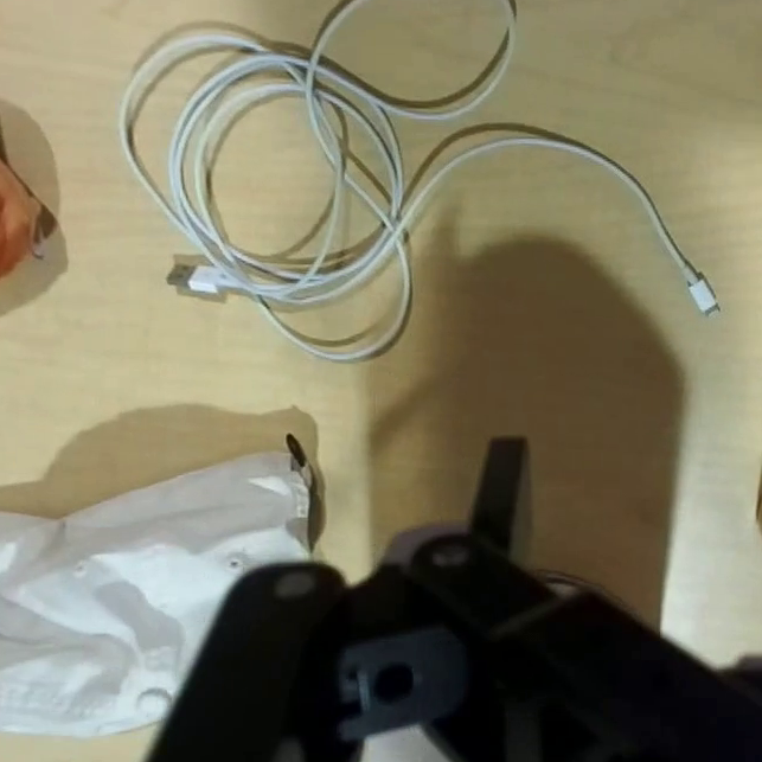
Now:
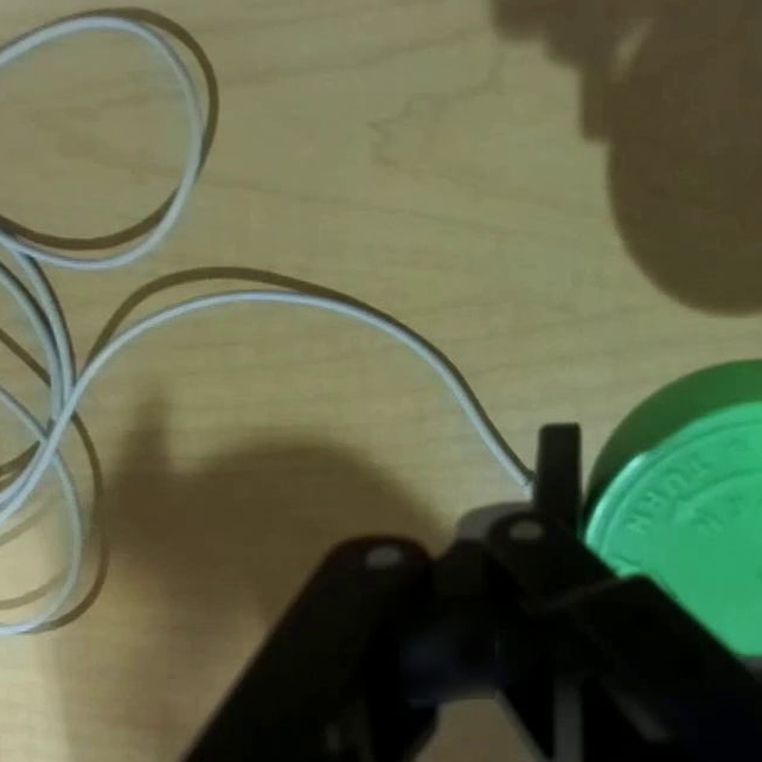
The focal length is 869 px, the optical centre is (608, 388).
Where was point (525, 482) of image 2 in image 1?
[684, 266]
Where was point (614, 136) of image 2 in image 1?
[754, 51]
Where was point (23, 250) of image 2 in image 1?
[381, 106]
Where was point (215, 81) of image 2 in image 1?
[515, 4]
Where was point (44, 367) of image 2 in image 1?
[384, 184]
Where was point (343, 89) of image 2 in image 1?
[594, 14]
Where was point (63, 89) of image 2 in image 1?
[418, 5]
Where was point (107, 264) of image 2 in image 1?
[433, 118]
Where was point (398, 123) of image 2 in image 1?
[626, 37]
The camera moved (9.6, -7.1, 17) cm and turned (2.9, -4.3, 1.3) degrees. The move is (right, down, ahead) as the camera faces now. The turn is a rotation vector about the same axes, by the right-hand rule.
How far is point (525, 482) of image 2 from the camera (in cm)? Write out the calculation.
In image 1: (684, 266)
Lens distortion: small
Without the rotation = (684, 266) rotated by (-2.9, 4.3, -1.3) degrees = (747, 307)
Disparity in x = 747 - 525 = 222 px
Pixels from centre = 747 - 608 = 139 px
Depth = (focal length * move right - pixels from centre * move ahead) / disparity = (869 * 9.6 - 139 * 17) / 222 = (8342.4 - 2363) / 222 = 5979.4 / 222 = 26.9 cm
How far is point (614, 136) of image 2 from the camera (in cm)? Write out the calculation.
In image 1: (754, 51)
Lens distortion: small
Without the rotation = (754, 51) rotated by (-2.9, 4.3, -1.3) degrees = (811, 92)
Disparity in x = 811 - 614 = 197 px
Pixels from centre = 811 - 608 = 203 px
Depth = (focal length * move right - pixels from centre * move ahead) / disparity = (869 * 9.6 - 203 * 17) / 197 = (8342.4 - 3451) / 197 = 4891.4 / 197 = 24.8 cm
